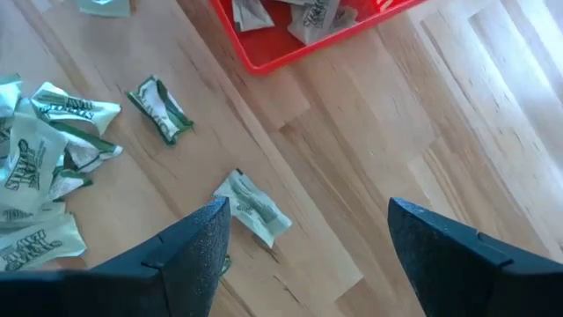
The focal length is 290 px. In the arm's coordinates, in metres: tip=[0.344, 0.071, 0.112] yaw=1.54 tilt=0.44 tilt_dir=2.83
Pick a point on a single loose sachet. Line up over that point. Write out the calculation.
Single loose sachet: at (252, 208)
Going straight down, the gripper lands at: (278, 191)
Offset right in the image ≈ -0.022 m
Offset up in the image ≈ -0.013 m
Image right, in the arm's axes = (cos(yaw), sin(yaw)) = (cos(1.54), sin(1.54)) = (0.031, 1.000)
Image up, in the arm's axes = (-sin(yaw), cos(yaw)) = (-1.000, 0.031)
Move = offset right × image right + offset up × image up = -0.022 × (0.031, 1.000) + (-0.013) × (-1.000, 0.031) = (0.012, -0.022) m
Goal = tip + move = (0.344, 0.071) + (0.012, -0.022) = (0.356, 0.049) m
Length of the move = √(0.012² + (-0.022)²) = 0.025 m
Lined up before moving (within 0.02 m)? 0.025 ≥ 0.02, so no
